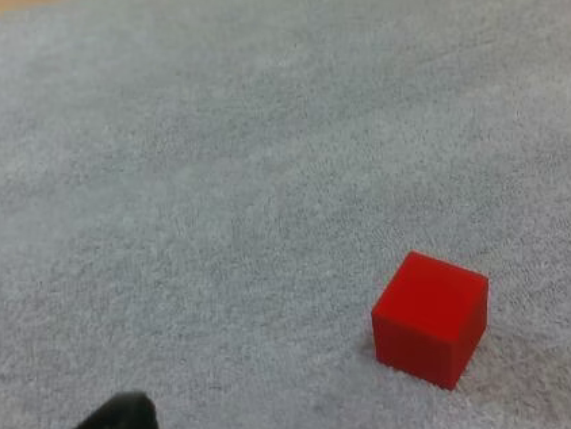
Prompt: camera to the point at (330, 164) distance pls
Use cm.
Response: 39.6

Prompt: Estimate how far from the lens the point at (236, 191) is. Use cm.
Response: 39.1

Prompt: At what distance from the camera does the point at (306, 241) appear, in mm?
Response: 357

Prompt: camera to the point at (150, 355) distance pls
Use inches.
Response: 12.7

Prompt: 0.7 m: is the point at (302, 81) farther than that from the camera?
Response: No.

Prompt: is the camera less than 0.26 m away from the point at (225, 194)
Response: No.

